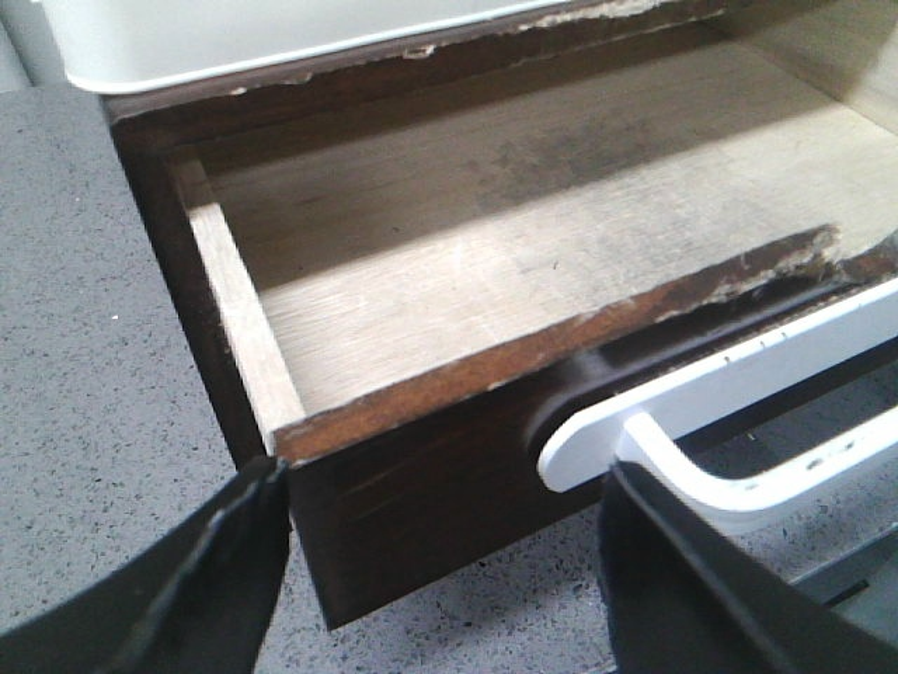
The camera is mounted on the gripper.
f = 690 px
How deep is the drawer located at x=423, y=253 relative to the fingertips, in the gripper's pointing direction, in metres? Answer: 0.164 m.
How far across, left or right, is the drawer located at x=423, y=253 from the jaws, in metres? Answer: 0.008 m to the left.
